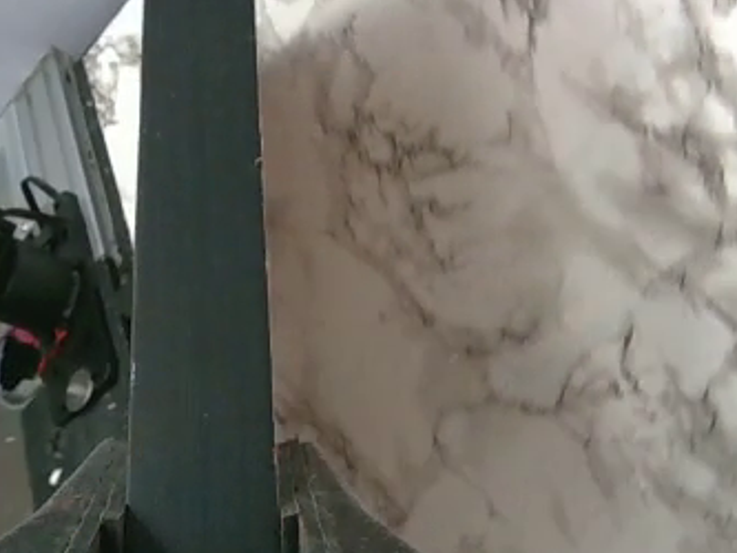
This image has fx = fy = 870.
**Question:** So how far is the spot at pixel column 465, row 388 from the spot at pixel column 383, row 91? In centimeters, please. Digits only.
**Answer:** 18.7

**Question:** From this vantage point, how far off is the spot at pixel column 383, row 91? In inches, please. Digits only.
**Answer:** 19.7

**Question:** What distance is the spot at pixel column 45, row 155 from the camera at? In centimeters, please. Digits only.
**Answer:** 74.5

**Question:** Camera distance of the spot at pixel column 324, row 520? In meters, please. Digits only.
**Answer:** 0.100

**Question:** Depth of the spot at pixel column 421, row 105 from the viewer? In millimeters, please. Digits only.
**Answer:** 481

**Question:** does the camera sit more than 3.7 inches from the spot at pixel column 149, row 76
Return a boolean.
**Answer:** True

